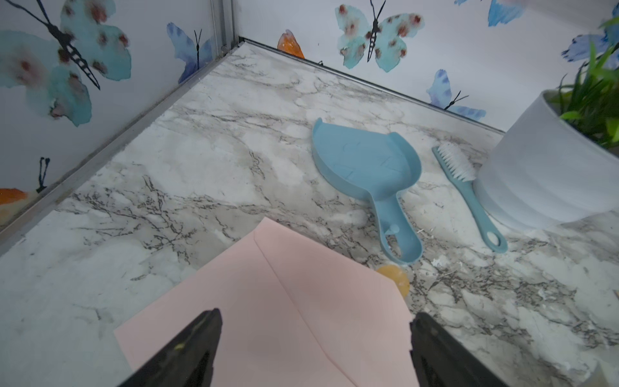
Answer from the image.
point column 383, row 163 distance from lens	283 mm
viewer distance to point column 518, row 143	234 mm
deeper object, point column 212, row 358 vs point column 434, row 146	point column 434, row 146
range to point column 324, row 100	349 mm
depth at point column 154, row 299	157 mm
